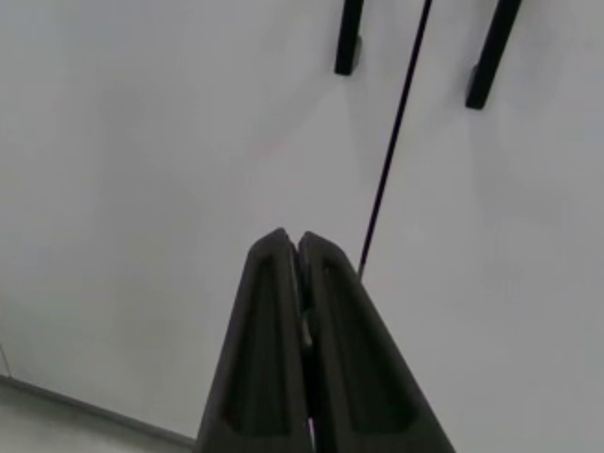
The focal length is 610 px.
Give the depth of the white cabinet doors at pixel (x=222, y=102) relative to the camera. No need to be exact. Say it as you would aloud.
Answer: seventeen inches
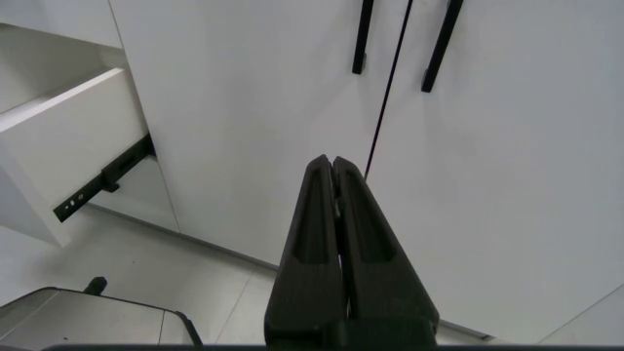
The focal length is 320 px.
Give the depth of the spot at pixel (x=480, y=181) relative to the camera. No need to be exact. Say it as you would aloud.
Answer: seventeen inches
